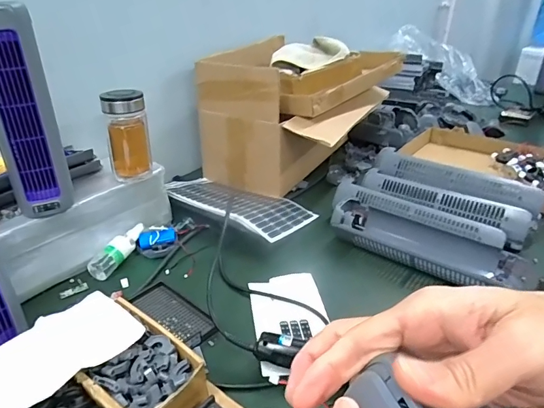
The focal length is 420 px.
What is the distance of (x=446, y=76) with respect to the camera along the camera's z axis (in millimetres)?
1613

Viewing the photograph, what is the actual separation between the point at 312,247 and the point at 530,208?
0.40m

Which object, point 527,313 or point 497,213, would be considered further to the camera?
point 497,213

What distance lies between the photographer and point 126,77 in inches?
63.44

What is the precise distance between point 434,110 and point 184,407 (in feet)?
3.60

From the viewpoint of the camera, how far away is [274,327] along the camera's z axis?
597mm

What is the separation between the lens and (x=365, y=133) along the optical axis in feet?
3.83

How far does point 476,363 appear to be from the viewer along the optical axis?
0.18 m

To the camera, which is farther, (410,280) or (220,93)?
(220,93)

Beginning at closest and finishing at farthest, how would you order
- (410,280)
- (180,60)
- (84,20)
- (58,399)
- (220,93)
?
1. (58,399)
2. (410,280)
3. (220,93)
4. (84,20)
5. (180,60)

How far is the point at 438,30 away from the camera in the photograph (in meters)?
2.05

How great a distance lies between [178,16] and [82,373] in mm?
1555

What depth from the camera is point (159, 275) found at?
0.69 metres

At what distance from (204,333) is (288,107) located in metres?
0.50

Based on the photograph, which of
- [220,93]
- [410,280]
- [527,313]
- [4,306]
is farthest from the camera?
[220,93]

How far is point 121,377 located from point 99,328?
0.213 ft

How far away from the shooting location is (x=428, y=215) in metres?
0.76

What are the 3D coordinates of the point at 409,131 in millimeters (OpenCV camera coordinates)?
(374, -198, 1171)

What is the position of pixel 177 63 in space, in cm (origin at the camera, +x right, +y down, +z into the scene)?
(-38.9, -57.9, 168.1)

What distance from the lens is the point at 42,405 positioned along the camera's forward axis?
0.41 m

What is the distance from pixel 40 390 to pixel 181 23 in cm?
157.5

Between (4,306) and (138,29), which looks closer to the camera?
(4,306)

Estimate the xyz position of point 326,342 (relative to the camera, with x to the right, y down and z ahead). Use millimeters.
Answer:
(30, 77, 234)
